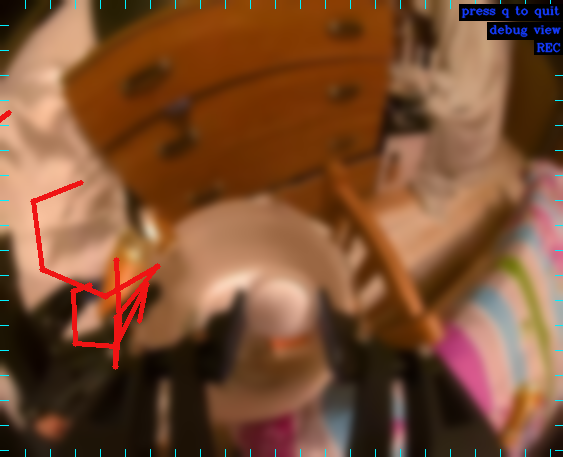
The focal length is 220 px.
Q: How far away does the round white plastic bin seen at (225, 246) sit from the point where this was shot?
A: 30cm
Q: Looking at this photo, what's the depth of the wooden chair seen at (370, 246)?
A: 23cm
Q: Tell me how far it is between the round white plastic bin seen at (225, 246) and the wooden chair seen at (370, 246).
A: 19cm
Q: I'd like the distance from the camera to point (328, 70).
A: 39cm
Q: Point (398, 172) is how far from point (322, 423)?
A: 90cm
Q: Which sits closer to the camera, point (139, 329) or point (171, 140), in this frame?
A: point (139, 329)
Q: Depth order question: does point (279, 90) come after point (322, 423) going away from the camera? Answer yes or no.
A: yes
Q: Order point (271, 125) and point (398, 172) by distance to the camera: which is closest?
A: point (271, 125)
